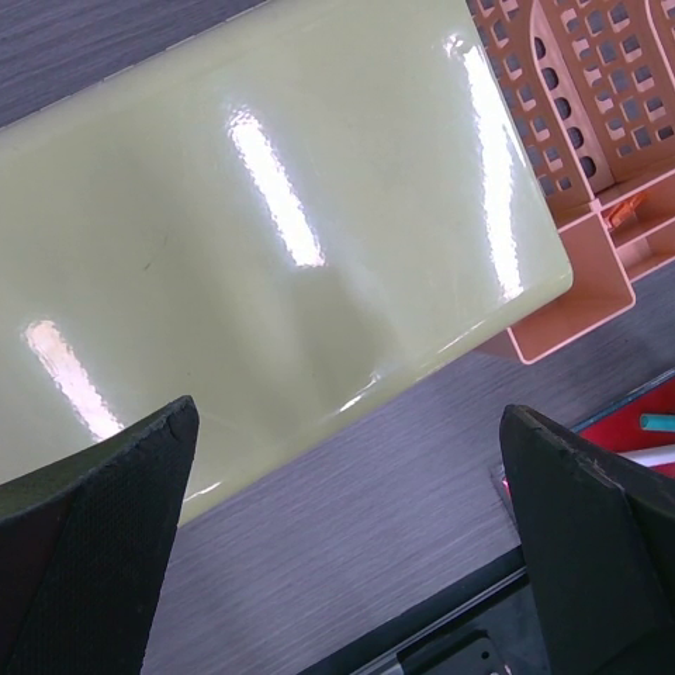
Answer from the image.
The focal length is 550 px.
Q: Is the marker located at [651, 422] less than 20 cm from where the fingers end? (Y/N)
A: N
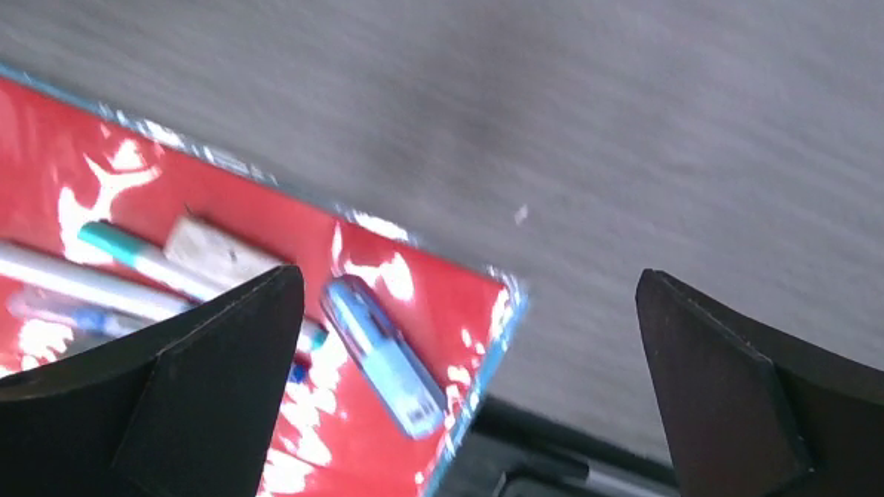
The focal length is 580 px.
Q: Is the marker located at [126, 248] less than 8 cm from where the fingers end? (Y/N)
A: N
